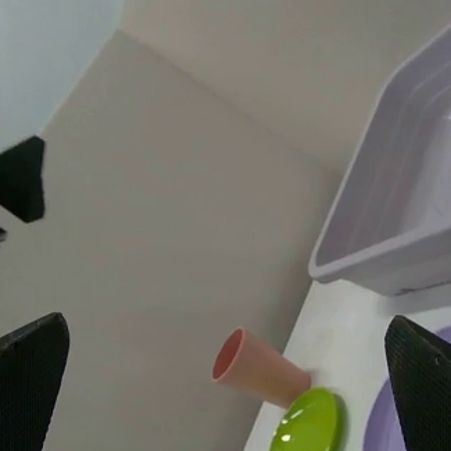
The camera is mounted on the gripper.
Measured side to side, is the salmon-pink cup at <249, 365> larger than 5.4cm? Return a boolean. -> true
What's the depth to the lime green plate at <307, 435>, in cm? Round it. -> about 71cm
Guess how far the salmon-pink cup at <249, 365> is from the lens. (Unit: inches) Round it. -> about 30in
